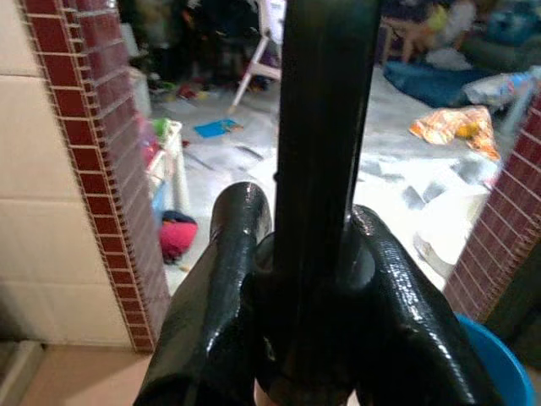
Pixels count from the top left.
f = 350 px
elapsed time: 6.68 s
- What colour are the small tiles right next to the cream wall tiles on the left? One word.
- Red
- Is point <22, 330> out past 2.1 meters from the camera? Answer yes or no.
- No.
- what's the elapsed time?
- The elapsed time is 6.68 s.
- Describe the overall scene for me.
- A glossy black gripper points through a tiled doorway into a cluttered room. The pale floor has scattered items on it, including a crumpled orange and white bag or cloth and a flat blue item. More clutter fills the darker background.
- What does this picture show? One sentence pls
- A wrist camera view of a shiny black gripper in front of a doorway edged with dark red tiles, with a messy room beyond.
